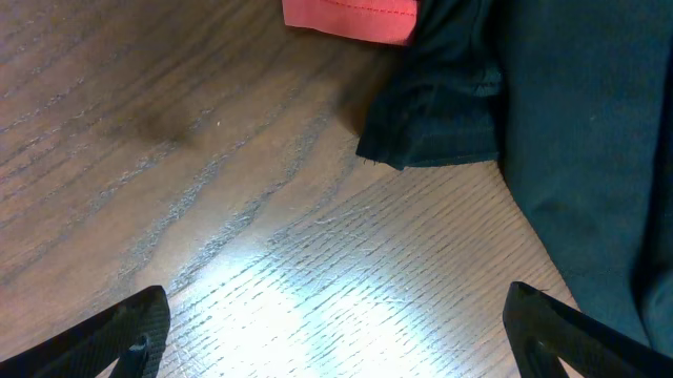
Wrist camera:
How much must you move, and which ways, to put your fingers on the coral-red garment at (370, 20) (millimeters)?
right: 15; up: 76; forward: 84
What forward distance along the tool axis separates the fingertips from the dark garment at (583, 48) (millimeters)? Digits only.
84
How far does the dark garment at (583, 48) sit to either side of the jaws (millimeters)?
right: 105
Camera frame question: should the TCP go up or down to point at the dark garment at (583, 48)?
up
